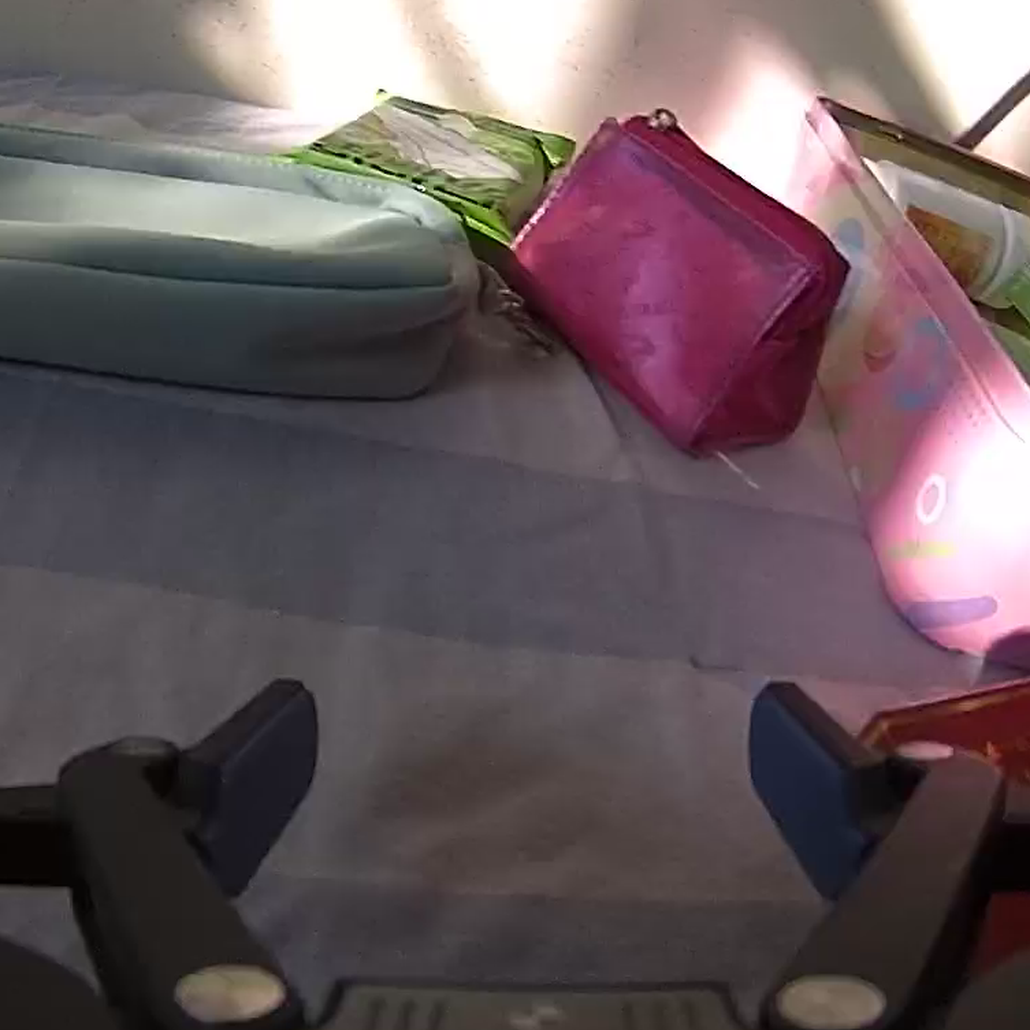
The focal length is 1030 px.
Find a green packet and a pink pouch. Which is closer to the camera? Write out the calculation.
Green packet: at (489, 167), depth ~ 37.0 cm
Pink pouch: at (672, 272), depth ~ 29.2 cm
Compare the depths: 29.2 < 37.0
Answer: pink pouch
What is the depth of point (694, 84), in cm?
46.0
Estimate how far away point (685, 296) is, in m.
0.288
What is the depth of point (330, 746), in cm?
18.4
